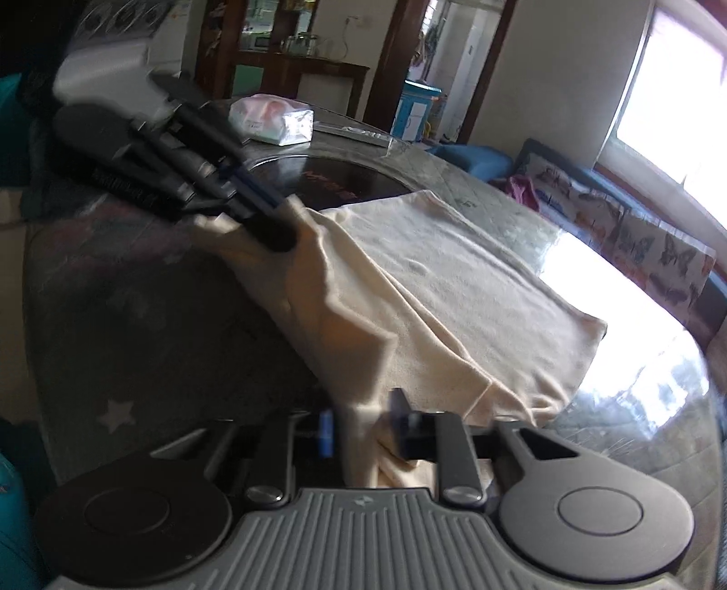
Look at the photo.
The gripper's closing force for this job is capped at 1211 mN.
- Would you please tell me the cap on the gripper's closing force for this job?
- The closing force is capped at 1211 mN.
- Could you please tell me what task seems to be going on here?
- Folding or handling a beige cloth
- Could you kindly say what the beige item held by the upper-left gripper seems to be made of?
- It seems to be made of soft fabric.
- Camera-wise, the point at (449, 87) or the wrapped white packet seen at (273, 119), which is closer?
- The wrapped white packet seen at (273, 119) is nearer.
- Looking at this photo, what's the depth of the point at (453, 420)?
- 9.4 cm.
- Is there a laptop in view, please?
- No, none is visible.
